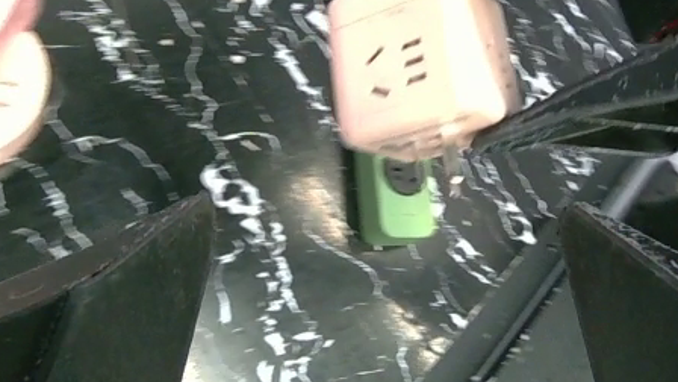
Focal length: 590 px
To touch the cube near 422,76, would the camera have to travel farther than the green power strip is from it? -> no
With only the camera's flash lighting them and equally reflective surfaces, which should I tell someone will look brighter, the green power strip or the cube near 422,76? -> the cube
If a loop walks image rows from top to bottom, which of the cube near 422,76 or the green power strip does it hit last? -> the green power strip
